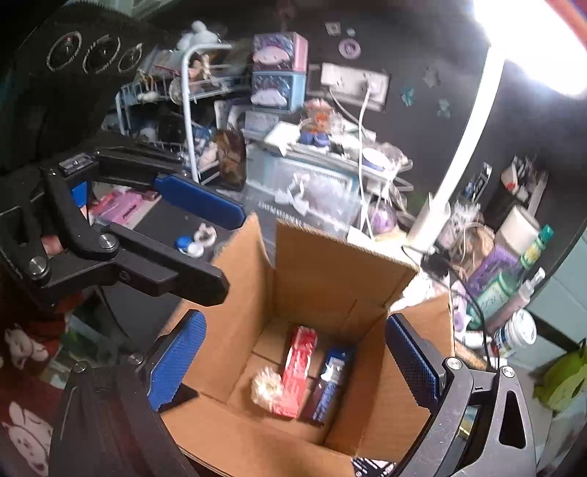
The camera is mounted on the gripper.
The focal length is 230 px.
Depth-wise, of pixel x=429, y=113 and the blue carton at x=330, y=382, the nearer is the blue carton at x=330, y=382.
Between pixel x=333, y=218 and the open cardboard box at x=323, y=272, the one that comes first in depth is the open cardboard box at x=323, y=272.
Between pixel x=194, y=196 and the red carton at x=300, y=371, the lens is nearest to pixel x=194, y=196.
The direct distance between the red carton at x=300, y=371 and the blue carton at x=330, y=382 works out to 4.0 centimeters.
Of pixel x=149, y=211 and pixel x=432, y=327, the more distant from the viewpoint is pixel x=149, y=211.
